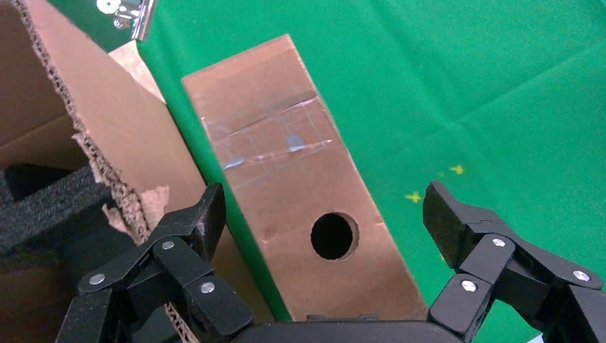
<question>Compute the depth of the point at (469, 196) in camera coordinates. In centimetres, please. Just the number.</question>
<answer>24.9</answer>
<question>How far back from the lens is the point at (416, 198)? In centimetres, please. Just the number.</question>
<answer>25.8</answer>
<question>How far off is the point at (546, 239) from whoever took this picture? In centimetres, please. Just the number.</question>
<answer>24.7</answer>
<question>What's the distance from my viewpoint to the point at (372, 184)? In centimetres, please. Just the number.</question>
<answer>26.1</answer>
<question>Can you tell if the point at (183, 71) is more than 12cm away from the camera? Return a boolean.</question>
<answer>True</answer>
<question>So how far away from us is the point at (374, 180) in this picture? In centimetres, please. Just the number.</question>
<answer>26.1</answer>
